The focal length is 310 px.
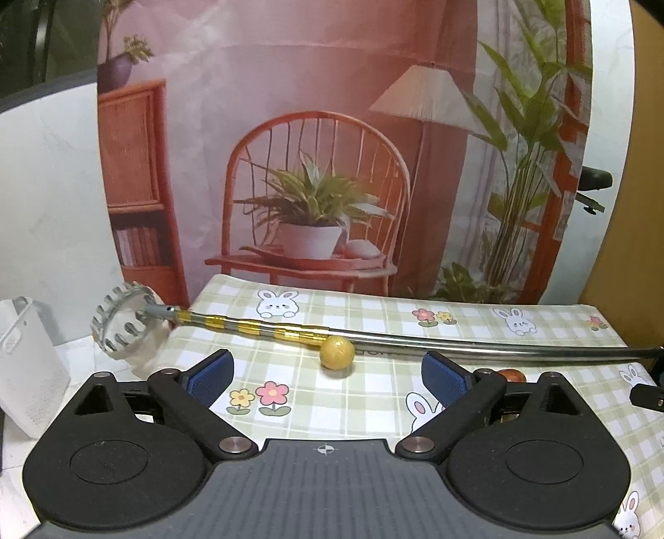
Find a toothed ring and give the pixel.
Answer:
(122, 327)

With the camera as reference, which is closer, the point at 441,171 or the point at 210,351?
the point at 210,351

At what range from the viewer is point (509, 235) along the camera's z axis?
0.696 meters

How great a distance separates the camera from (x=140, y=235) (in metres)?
0.680

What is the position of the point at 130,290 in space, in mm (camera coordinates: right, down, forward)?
(-372, 24, 493)

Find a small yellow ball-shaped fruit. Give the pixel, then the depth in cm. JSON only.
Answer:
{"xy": [338, 353], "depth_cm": 38.6}

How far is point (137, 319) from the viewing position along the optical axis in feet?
1.491

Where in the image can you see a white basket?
(25, 364)

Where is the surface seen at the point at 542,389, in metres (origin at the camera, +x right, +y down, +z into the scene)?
(0.066, 0.035, 0.074)

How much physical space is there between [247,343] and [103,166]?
23.67 inches

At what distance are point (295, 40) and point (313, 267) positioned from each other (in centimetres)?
51.6

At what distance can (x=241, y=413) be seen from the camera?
0.328 m

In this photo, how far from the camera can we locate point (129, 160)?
0.582 m

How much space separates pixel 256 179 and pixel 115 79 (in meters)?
0.453

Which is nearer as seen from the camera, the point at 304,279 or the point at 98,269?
the point at 304,279

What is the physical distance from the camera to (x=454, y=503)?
0.040 m

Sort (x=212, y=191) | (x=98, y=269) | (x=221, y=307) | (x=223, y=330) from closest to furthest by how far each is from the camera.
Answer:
(x=223, y=330) → (x=221, y=307) → (x=212, y=191) → (x=98, y=269)

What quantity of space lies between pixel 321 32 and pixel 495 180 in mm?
506

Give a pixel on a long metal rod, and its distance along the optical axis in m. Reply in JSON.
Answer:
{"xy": [477, 346], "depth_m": 0.419}

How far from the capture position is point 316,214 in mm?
675

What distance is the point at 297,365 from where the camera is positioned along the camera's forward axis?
405 millimetres
